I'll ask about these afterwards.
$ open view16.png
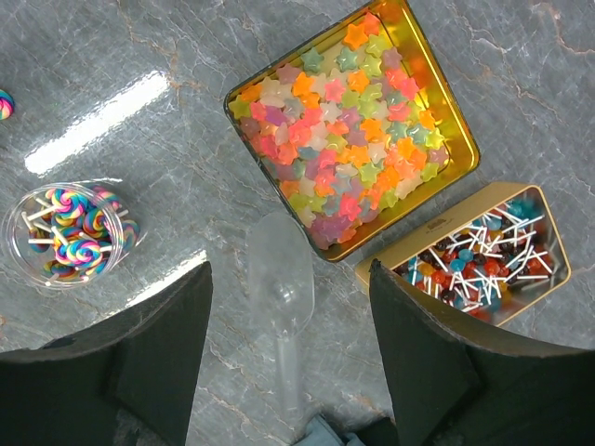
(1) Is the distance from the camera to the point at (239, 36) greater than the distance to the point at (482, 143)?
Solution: No.
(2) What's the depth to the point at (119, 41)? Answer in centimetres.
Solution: 31.1
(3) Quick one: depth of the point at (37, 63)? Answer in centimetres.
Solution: 30.5
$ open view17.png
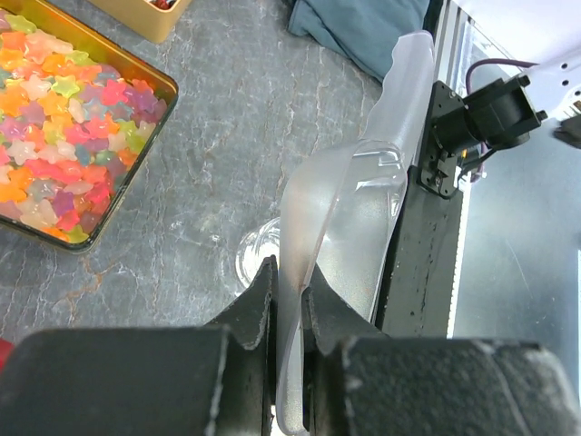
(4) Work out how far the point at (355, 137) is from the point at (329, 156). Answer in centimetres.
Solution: 36.5
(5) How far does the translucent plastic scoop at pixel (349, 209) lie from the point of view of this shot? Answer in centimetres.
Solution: 16.7
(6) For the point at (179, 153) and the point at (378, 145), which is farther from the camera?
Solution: point at (179, 153)
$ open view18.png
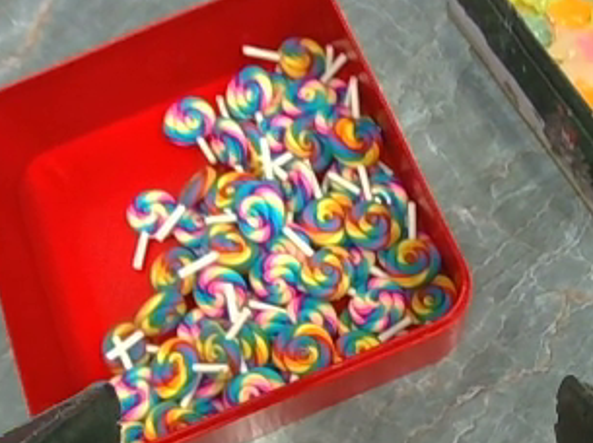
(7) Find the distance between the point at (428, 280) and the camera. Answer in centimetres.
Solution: 34.3
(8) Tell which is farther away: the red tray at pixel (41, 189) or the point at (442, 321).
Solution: red tray at pixel (41, 189)
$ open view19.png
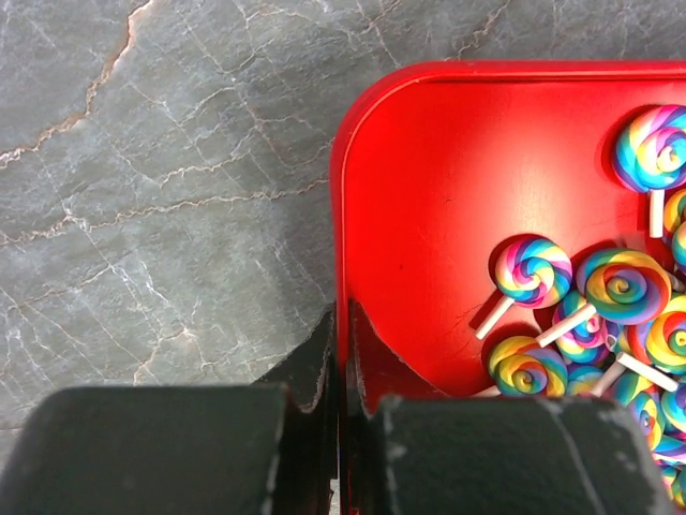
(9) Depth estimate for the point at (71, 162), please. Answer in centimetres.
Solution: 14.1
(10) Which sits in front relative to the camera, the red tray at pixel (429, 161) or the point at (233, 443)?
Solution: point at (233, 443)
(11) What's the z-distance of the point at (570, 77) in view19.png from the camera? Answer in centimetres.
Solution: 12.5
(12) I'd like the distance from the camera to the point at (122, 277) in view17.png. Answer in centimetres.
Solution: 31.8
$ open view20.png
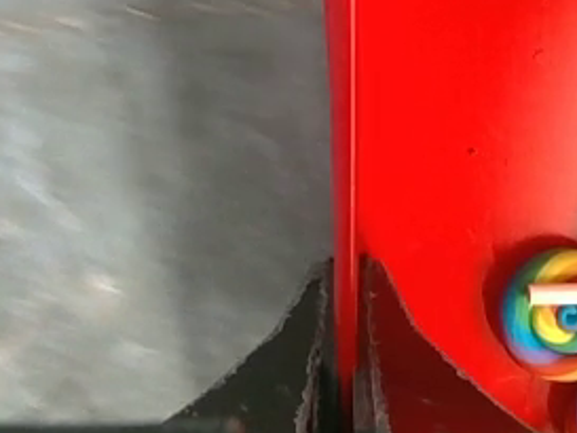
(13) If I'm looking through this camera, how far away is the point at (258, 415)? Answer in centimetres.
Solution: 8.2
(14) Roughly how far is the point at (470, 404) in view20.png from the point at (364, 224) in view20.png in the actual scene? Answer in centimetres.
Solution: 6.8
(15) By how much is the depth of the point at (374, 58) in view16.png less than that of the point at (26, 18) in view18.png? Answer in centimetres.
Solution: 11.6
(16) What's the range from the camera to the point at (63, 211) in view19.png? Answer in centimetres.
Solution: 14.7
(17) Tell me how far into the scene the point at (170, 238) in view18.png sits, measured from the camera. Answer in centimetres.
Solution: 38.1
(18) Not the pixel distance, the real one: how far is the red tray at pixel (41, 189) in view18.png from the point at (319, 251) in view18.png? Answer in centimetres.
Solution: 15.8
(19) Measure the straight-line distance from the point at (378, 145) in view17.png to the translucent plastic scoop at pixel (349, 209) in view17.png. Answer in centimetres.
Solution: 3.2
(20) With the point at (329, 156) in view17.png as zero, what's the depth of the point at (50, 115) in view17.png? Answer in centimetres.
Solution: 16.3
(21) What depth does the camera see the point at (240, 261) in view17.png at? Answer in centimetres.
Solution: 37.3
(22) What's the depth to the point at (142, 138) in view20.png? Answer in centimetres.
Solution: 14.9
